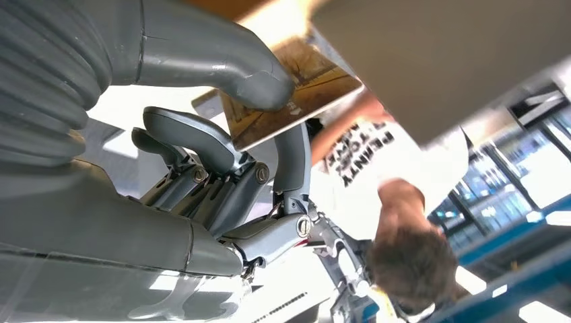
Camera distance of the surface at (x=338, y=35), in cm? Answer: 35.9 centimeters
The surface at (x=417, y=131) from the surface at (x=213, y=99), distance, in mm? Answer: 294 millimeters
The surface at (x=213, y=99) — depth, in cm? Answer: 43.7 centimeters
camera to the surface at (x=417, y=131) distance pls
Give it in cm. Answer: 26.9 centimeters
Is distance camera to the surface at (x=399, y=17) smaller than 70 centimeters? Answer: yes
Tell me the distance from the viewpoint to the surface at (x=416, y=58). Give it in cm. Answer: 29.7 centimeters
